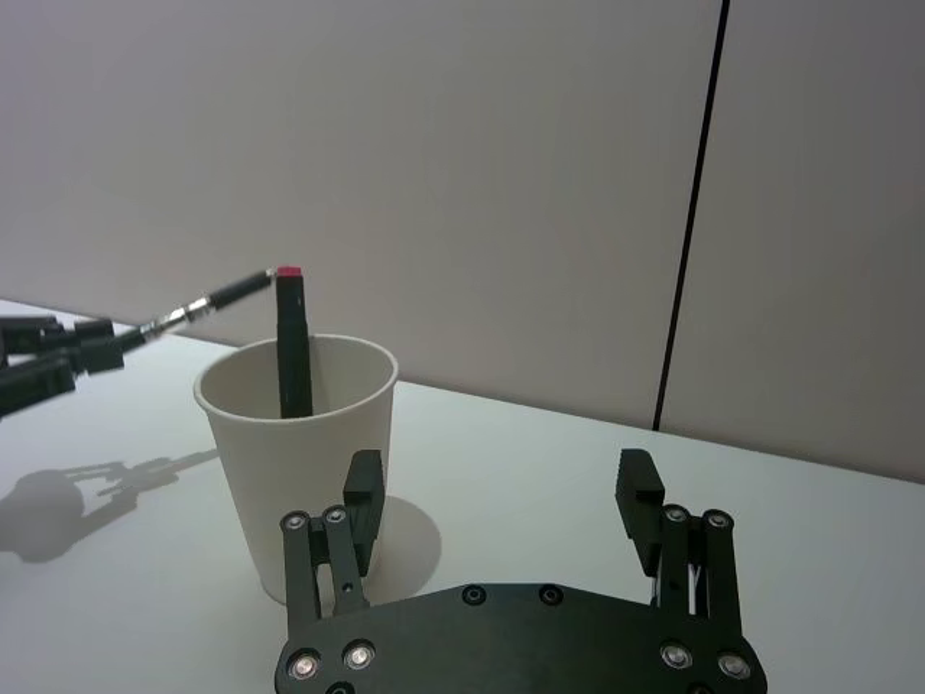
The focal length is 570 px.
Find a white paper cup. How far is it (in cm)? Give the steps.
Position in the image: (284, 466)
Edge pixels: (229, 486), (389, 430)
Span in the image = √((389 - 229)² + (486 - 430)²) = 170 px
Real span ≈ 7.3 cm
Depth = focal length · real span / span in the image = 570 · 7.3 / 170 = 24.5 cm
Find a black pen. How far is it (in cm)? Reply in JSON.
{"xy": [294, 367], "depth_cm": 27.6}
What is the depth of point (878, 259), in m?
0.338
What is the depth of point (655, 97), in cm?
34.9
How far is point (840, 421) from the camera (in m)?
0.381
